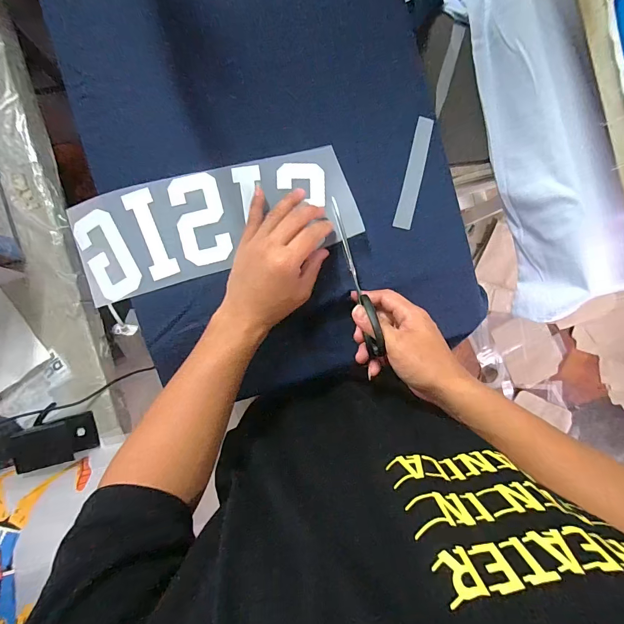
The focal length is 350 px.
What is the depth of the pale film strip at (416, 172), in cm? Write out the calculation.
Endpoints: (427, 117), (401, 229)
True size ~ 13.6 cm
Apparent size = sqrt((427 - 401)**2 + (229 - 117)**2) = 115 px
Distance = focal length * true size / apparent size = 350 * 13.6 / 115 = 41.4 cm
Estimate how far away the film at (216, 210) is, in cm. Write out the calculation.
Endpoints: (79, 256), (347, 181)
True size ~ 32.1 cm
Apparent size = sqrt((347 - 79)**2 + (256 - 181)**2) = 278 px
Distance = focal length * true size / apparent size = 350 * 32.1 / 278 = 40.4 cm
